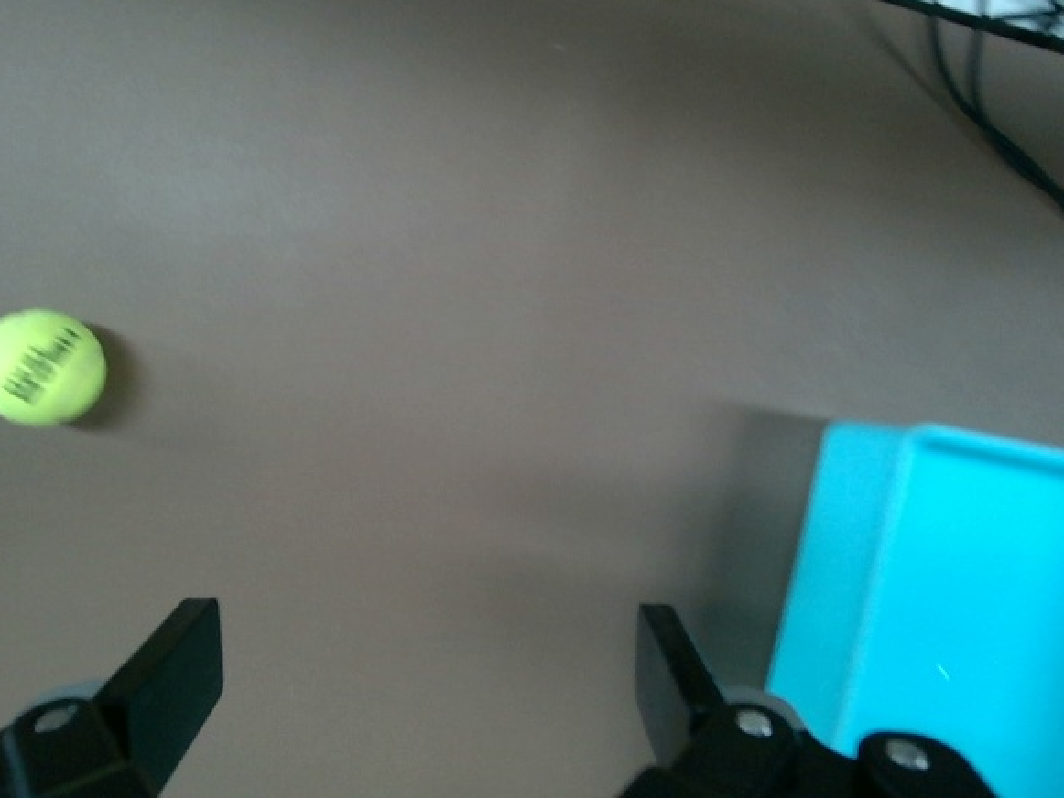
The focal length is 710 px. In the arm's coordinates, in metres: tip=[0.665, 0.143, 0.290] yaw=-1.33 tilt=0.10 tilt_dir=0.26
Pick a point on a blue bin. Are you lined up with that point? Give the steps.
Blue bin: pixel (923, 623)
Where the gripper would land: (462, 447)
Gap right in the image ≈ 0.302 m
Gap up in the image ≈ -0.121 m
Image right, in the arm's axes = (cos(yaw), sin(yaw)) = (cos(-1.33), sin(-1.33)) = (0.238, -0.971)
Image up, in the arm's axes = (-sin(yaw), cos(yaw)) = (0.971, 0.238)
Move = gap right × image right + gap up × image up = 0.302 × (0.238, -0.971) + (-0.121) × (0.971, 0.238) = (-0.046, -0.322) m
Goal = tip + move = (0.665, 0.143) + (-0.046, -0.322) = (0.619, -0.179) m
Length of the move = √((-0.046)² + (-0.322)²) = 0.325 m
Lined up (within 0.02 m)? 0.325 ≥ 0.02, so no
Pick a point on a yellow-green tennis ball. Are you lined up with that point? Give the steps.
Yellow-green tennis ball: pixel (35, 363)
Where the gripper would land: (462, 447)
Gap right in the image ≈ -0.235 m
Gap up in the image ≈ 0.057 m
Image right, in the arm's axes = (cos(yaw), sin(yaw)) = (cos(-1.33), sin(-1.33)) = (0.238, -0.971)
Image up, in the arm's axes = (-sin(yaw), cos(yaw)) = (0.971, 0.238)
Move = gap right × image right + gap up × image up = -0.235 × (0.238, -0.971) + 0.057 × (0.971, 0.238) = (-0.001, 0.242) m
Goal = tip + move = (0.665, 0.143) + (-0.001, 0.242) = (0.664, 0.385) m
Length of the move = √((-0.001)² + 0.242²) = 0.242 m
Lined up (within 0.02 m)? 0.242 ≥ 0.02, so no
